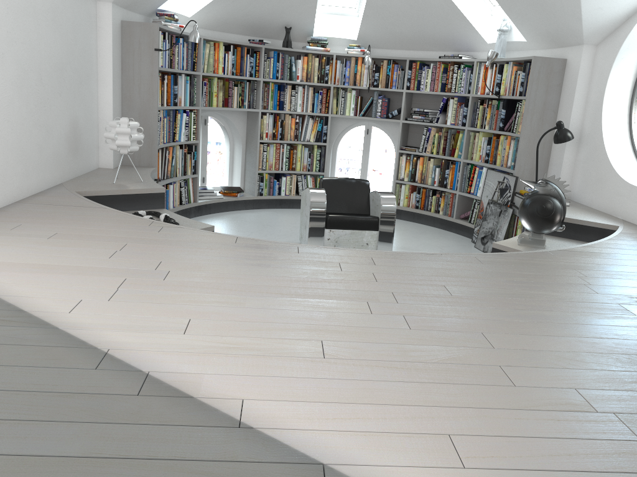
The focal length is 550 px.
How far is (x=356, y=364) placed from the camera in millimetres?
1757

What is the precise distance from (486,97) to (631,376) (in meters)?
4.85

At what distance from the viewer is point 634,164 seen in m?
4.87

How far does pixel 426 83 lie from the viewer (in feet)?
22.3

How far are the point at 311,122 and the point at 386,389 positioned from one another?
588cm

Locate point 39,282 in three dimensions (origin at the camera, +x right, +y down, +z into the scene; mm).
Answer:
(-1133, 245, 2239)

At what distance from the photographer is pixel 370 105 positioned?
23.8 ft

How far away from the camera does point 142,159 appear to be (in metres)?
5.45

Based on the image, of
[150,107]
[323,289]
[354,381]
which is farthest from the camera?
[150,107]

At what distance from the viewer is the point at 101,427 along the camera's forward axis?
134cm

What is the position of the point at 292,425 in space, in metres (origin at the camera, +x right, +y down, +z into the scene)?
(-0.07, 0.52, 1.41)

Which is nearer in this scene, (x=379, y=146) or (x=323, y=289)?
(x=323, y=289)

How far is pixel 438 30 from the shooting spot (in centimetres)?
661

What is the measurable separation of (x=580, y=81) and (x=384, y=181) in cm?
2729

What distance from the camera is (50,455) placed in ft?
4.03

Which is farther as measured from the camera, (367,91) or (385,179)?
(385,179)

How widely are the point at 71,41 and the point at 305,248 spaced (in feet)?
9.08

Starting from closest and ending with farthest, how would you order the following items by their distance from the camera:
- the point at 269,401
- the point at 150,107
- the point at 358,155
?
the point at 269,401
the point at 150,107
the point at 358,155

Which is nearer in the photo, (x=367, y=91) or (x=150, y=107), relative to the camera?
(x=150, y=107)

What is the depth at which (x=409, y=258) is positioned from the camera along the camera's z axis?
118 inches

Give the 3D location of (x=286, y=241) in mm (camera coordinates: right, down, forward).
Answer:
(-335, 202, 5772)

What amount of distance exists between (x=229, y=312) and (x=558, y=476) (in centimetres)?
123

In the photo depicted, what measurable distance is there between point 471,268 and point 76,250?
2.00 m
